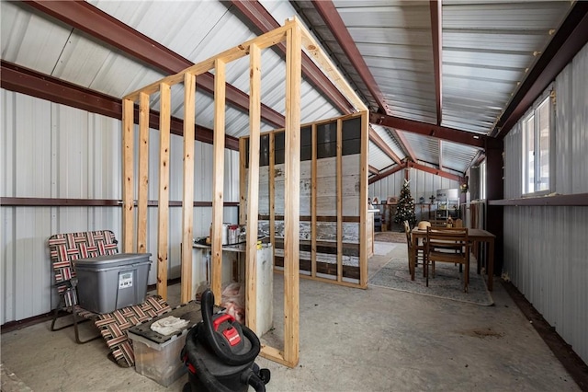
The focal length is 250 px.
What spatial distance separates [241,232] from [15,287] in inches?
85.4

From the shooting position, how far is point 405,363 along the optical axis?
6.03 ft

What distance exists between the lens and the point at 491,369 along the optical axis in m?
1.76

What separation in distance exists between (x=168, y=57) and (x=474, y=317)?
4.17 m

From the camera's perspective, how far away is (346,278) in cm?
368

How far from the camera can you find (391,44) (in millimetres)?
2547

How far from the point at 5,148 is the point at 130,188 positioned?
1.04 meters

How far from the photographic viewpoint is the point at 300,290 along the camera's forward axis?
3.43 m

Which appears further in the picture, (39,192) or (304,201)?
(304,201)

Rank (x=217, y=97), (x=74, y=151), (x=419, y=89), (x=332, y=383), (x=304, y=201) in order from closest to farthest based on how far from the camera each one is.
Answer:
(x=332, y=383)
(x=217, y=97)
(x=74, y=151)
(x=419, y=89)
(x=304, y=201)

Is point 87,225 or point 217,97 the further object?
point 87,225

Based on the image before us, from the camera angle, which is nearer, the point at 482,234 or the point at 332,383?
the point at 332,383

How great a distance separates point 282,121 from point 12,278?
3.92 metres

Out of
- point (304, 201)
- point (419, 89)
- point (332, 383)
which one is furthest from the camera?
point (304, 201)

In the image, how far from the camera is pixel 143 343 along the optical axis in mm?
1700

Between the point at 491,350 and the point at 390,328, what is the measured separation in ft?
2.54

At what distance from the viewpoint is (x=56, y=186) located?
2.62 m

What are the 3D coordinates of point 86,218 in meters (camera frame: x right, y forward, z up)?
(-2.42, 2.87, -0.26)

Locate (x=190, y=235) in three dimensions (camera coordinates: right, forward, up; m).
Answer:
(-0.98, 2.32, -0.37)

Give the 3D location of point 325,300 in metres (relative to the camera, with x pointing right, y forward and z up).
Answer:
(0.40, 3.08, -1.30)

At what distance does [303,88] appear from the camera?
12.8ft

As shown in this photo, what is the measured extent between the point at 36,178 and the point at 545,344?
16.1ft

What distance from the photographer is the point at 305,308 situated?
9.24 feet
